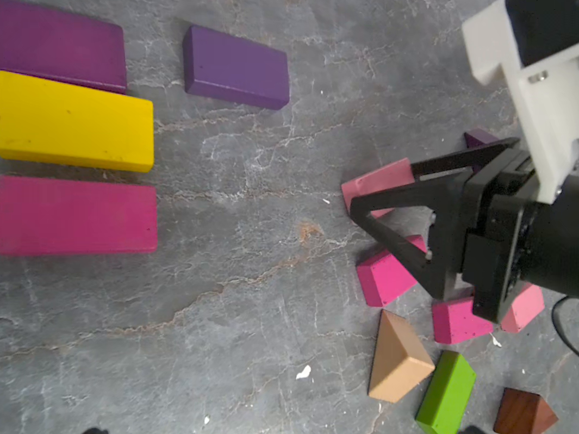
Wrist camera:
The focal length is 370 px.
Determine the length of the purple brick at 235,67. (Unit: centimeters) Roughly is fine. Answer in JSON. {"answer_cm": 6}
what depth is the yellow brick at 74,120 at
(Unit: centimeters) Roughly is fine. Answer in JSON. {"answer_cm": 16}
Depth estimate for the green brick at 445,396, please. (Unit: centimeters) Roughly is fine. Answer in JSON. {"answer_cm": 27}
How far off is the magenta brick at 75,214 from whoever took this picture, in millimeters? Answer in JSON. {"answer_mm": 155}
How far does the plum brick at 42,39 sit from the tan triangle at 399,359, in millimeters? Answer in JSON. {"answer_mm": 249}
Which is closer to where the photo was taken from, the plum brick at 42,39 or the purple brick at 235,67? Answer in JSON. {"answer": "plum brick"}
